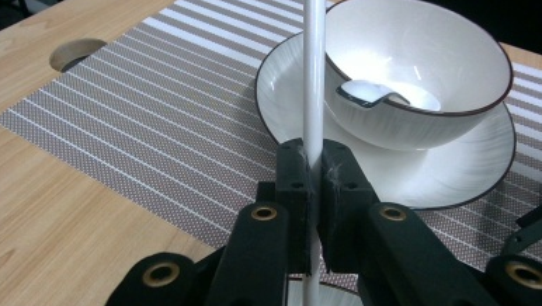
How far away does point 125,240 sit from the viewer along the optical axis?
6.95 inches

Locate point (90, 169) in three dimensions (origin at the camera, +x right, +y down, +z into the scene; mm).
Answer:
(-119, 11, 204)

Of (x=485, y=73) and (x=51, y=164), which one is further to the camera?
(x=51, y=164)

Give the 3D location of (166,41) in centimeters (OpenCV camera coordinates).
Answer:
(-9.8, -10.4, 29.0)

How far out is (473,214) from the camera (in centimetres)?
19.4

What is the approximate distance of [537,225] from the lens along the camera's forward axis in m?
0.16

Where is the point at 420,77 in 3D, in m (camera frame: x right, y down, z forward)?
(0.108, -0.054, 0.217)

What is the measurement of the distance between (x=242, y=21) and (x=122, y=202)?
0.22 m

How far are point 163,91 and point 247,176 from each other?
0.11 metres

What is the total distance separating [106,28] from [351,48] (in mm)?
235

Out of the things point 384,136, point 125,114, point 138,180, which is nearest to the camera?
point 384,136

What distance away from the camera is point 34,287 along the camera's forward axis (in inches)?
6.33

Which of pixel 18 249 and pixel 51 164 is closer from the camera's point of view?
pixel 18 249

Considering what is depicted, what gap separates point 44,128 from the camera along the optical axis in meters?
0.22

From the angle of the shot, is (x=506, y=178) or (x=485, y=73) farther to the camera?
(x=506, y=178)

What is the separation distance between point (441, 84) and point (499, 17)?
1.16 meters

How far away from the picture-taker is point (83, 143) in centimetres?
21.6

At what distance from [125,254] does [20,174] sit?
0.309 ft

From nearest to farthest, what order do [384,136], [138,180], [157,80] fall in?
[384,136] < [138,180] < [157,80]

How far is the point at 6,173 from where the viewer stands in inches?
7.89

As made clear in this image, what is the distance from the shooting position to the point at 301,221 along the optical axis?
79 millimetres

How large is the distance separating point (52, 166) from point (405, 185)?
23.1 cm

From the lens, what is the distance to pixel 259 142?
0.730 feet
